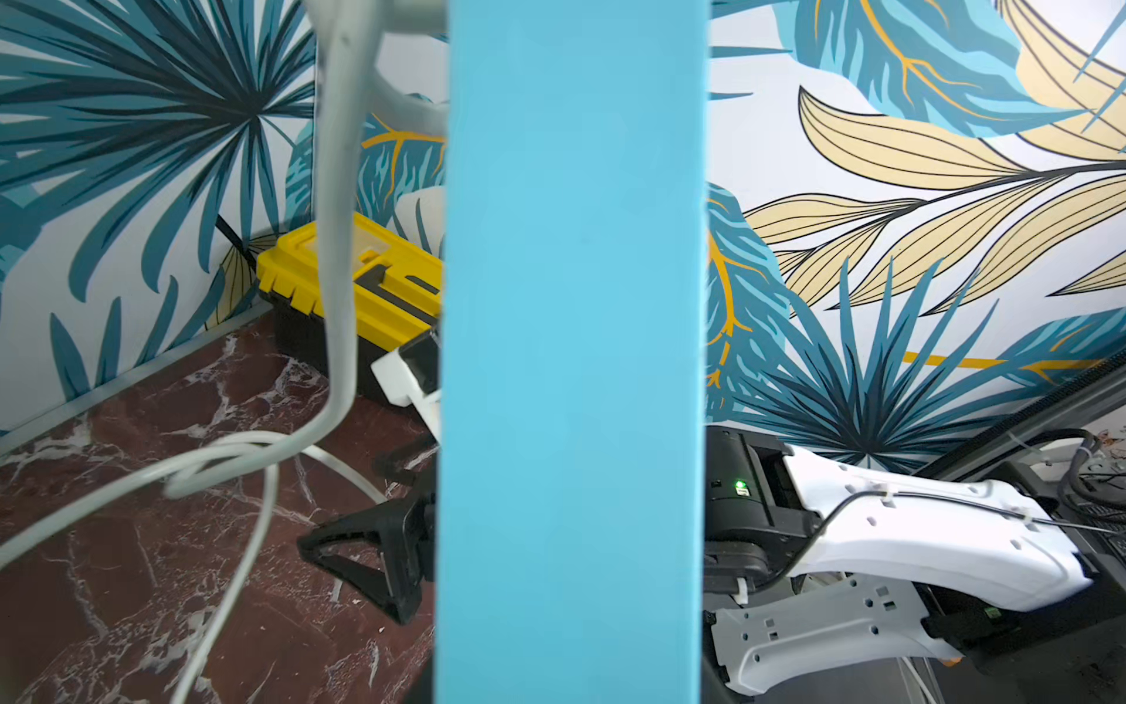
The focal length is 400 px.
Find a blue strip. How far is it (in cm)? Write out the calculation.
Location: (572, 316)
Opposite edges: (443, 350), (703, 353)
Span in the image = sqrt((703 - 443)**2 + (353 - 350)**2) = 260 px
Physical span ~ 3.4 cm
Depth = focal length * physical span / span in the image = 400 * 3.4 / 260 = 5.2 cm
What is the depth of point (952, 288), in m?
0.474
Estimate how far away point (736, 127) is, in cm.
45.2
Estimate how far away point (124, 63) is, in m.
0.369
